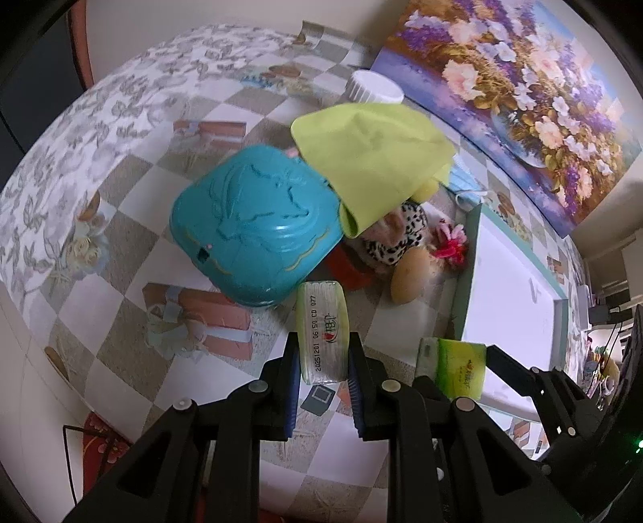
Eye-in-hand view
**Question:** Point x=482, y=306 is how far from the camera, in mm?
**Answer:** About 240 mm from the camera.

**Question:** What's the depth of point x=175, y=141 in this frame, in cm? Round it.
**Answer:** It's about 21 cm away.

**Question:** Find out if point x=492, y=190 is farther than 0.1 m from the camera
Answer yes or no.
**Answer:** yes

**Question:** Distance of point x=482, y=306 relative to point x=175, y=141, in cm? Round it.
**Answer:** 40 cm or so.

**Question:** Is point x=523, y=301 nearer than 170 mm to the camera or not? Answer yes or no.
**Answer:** no

